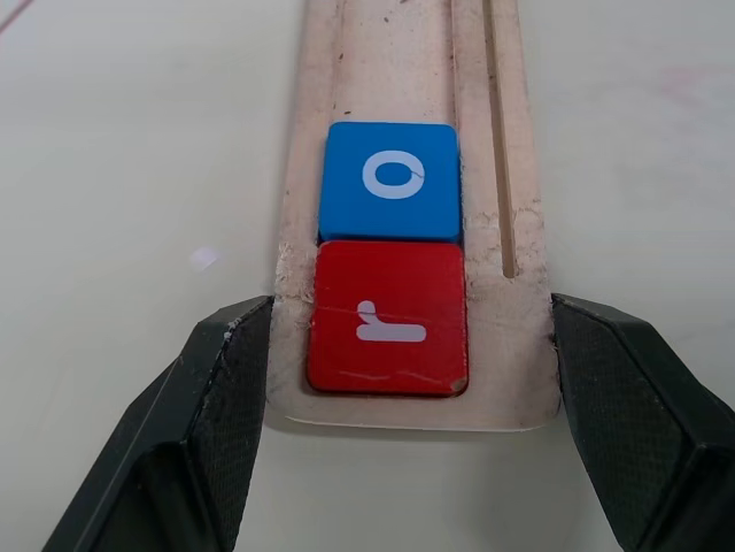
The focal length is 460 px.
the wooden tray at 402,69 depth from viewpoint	4.9 in
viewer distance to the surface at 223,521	2.7 in
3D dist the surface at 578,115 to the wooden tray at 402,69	1.9 in
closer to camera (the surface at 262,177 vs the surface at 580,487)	The surface at 580,487
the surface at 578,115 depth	4.7 in
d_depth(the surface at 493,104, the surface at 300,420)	1.0 in
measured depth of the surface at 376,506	3.5 in
